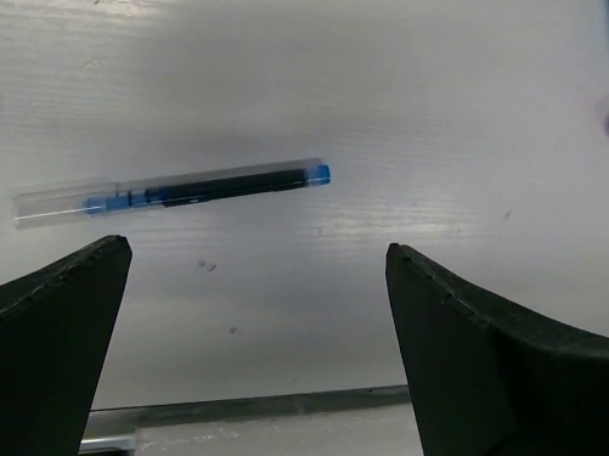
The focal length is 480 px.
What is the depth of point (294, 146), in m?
0.223
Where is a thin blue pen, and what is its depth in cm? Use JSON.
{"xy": [176, 191], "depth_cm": 21.6}
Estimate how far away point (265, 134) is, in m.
0.218
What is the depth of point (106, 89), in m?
0.199
